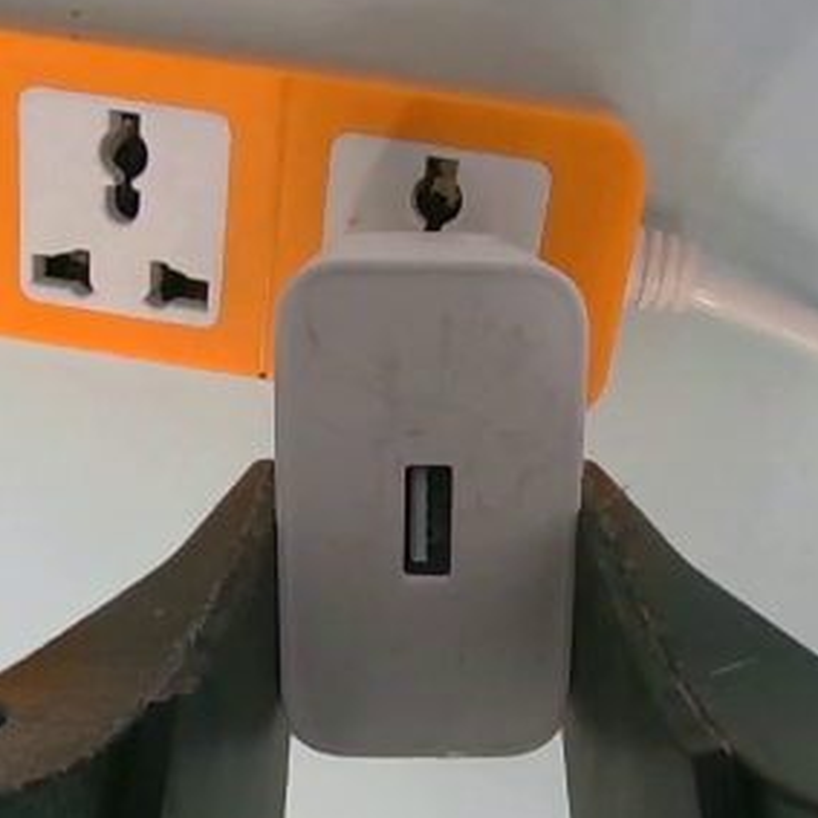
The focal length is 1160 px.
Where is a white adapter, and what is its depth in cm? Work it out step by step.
Pixel: (429, 495)
Edge pixels: (278, 495), (579, 495)
Span in pixels = 579 − 278 = 301 px
True span ≈ 3.1 cm
Distance = focal length × true span ÷ span in pixels = 1160 × 3.1 ÷ 301 = 11.9 cm
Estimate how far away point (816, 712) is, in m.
0.077
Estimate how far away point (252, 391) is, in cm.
23.1
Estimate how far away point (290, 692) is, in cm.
12.5
